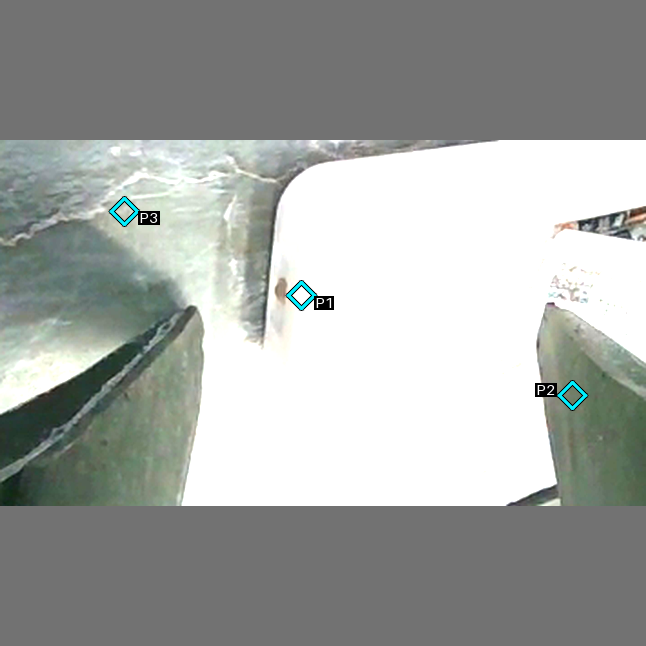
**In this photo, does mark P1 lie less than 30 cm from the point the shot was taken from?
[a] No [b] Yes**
b

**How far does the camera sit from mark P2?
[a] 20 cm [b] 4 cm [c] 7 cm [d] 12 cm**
d

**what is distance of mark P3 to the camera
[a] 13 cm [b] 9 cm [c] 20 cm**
a

